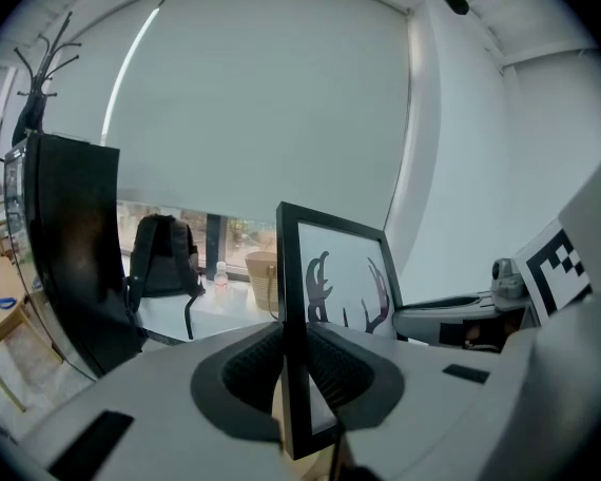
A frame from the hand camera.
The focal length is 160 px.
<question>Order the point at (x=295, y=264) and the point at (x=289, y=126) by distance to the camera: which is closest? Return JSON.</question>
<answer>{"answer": "point at (x=295, y=264)"}</answer>
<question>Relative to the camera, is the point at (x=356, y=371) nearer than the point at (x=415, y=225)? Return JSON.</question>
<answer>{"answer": true}</answer>
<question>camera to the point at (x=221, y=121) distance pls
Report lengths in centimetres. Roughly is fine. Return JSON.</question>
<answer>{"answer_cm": 57}</answer>
